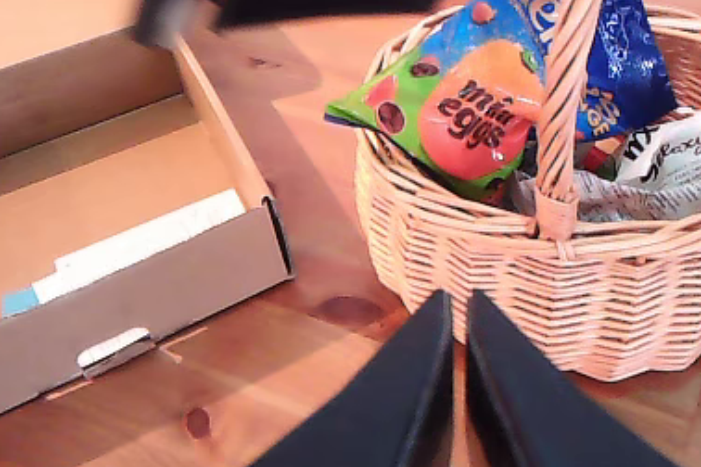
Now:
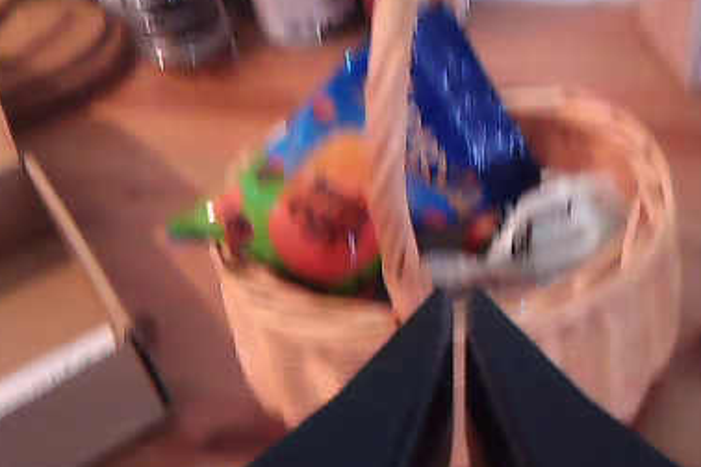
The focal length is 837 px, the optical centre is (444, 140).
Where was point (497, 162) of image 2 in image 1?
[635, 83]
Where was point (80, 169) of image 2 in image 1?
[202, 30]
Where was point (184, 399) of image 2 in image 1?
[302, 265]
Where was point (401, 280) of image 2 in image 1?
[551, 193]
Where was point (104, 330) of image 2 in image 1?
[231, 192]
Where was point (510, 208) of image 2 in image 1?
[640, 131]
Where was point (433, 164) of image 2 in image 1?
hidden
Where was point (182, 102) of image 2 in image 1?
out of view
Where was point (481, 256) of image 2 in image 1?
[608, 175]
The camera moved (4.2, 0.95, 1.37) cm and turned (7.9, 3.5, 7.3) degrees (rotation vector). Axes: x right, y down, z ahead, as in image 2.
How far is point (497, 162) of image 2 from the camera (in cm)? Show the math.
Same point in image 1: (635, 83)
Lens distortion: small
With the camera's turn undone = (635, 83) rotated by (-7.9, -3.5, -7.3) degrees = (580, 178)
Parallax in x = 580 - 497 = 83 px
Pixels from centre = 580 - 444 = 136 px
Depth = (focal length * move right - pixels from centre * move ahead) / parallax = (837 * 4.2 - 136 * 1.37) / 83 = (3515.4 - 186.32) / 83 = 3329.08 / 83 = 40.1 cm
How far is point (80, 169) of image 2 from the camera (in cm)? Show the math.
Same point in image 1: (202, 30)
Lens distortion: small
With the camera's turn undone = (202, 30) rotated by (-7.9, -3.5, -7.3) degrees = (142, 180)
Parallax in x = 142 - 80 = 62 px
Pixels from centre = 142 - 444 = -302 px
Depth = (focal length * move right - pixels from centre * move ahead) / parallax = (837 * 4.2 - (-302) * 1.37) / 62 = (3515.4 - (-413.74)) / 62 = 3929.14 / 62 = 63.4 cm
